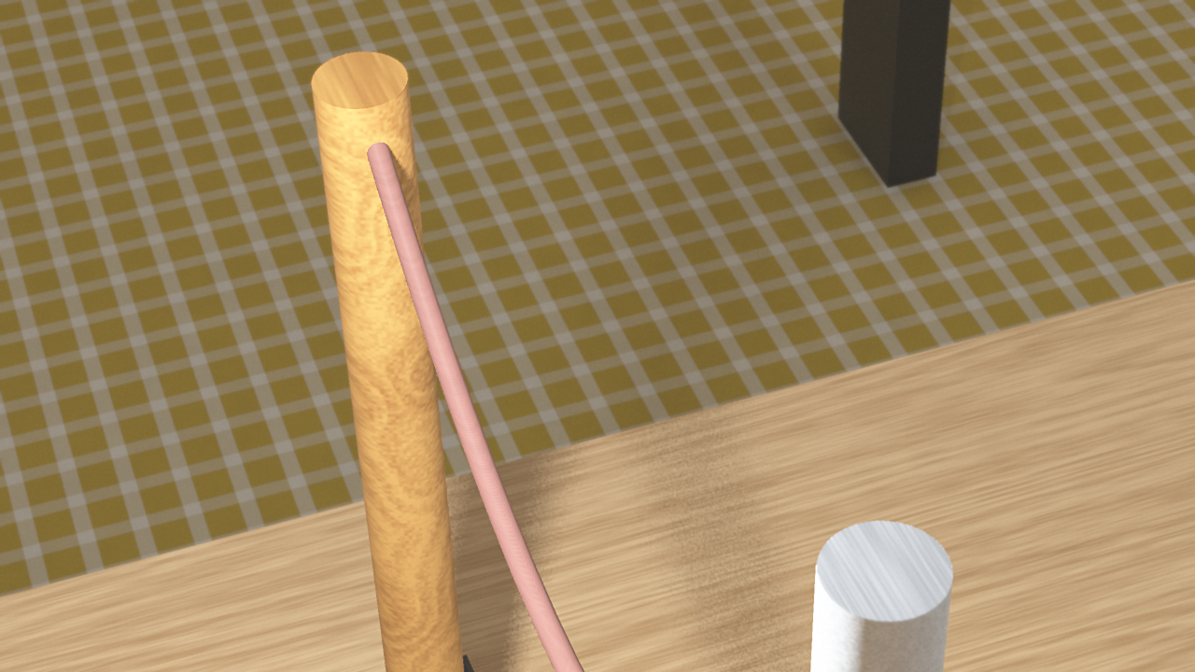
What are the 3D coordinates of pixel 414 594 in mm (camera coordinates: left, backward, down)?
(50, -676, 70)

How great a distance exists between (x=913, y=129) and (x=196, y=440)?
2.154 feet

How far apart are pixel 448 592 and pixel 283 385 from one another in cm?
132.2

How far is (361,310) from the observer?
608 millimetres

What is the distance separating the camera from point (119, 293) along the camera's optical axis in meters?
2.077

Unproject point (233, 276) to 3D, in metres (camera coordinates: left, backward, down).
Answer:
(0.304, -2.089, -0.050)

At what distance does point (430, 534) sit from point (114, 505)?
127.5 cm

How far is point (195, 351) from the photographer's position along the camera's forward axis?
6.632 feet

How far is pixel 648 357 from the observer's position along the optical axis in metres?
2.003

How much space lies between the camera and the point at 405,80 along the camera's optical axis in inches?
22.57

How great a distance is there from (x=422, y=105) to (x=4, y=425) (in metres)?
0.511

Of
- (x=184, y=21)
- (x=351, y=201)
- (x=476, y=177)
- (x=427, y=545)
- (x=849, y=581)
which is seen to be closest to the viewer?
(x=849, y=581)

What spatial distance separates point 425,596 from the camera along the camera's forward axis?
67.7 centimetres

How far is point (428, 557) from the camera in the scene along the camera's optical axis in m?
0.668

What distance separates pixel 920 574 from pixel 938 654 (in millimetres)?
12

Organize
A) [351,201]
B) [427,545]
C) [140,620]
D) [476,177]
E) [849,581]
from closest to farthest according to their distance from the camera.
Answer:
1. [849,581]
2. [351,201]
3. [427,545]
4. [140,620]
5. [476,177]

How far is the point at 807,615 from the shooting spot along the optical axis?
0.828m

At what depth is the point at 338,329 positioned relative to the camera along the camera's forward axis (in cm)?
203.7

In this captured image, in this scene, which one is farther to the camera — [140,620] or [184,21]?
[184,21]

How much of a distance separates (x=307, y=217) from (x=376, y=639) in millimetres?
1346

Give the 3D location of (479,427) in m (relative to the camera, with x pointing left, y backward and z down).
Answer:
(0.026, -0.556, 0.021)

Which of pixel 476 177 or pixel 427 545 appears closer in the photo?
pixel 427 545

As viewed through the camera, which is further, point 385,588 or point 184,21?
point 184,21
